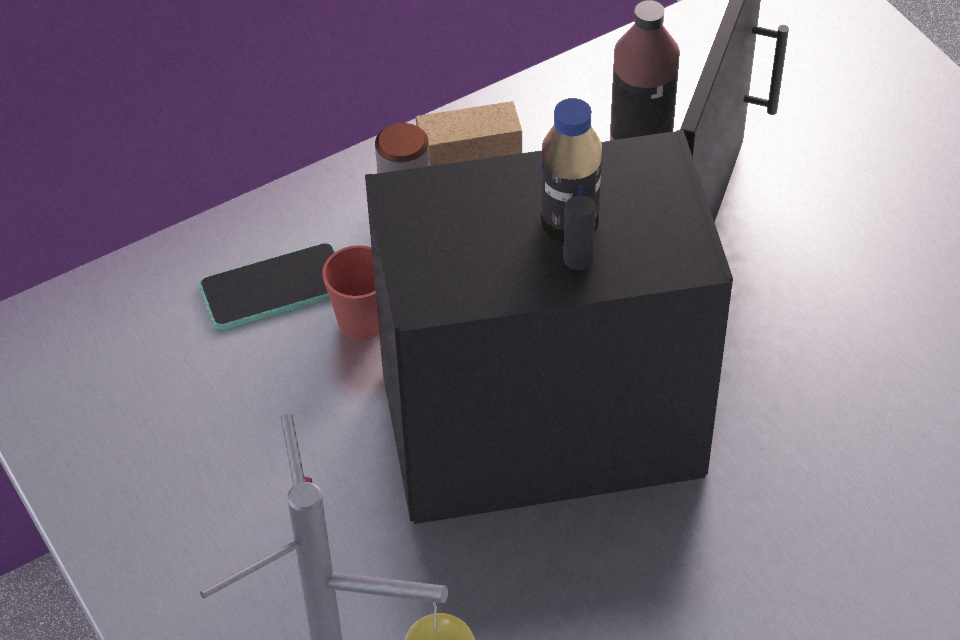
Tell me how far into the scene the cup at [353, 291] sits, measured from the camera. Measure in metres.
1.98
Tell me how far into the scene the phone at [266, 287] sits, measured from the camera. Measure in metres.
2.00
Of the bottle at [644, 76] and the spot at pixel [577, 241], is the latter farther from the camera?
No
